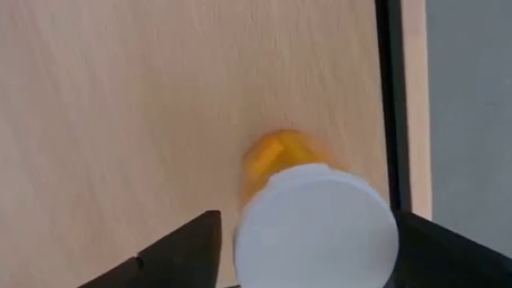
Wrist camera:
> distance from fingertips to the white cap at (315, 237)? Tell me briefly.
From the end effector fingertips to the white cap at (315, 237) it is 1.4 centimetres.
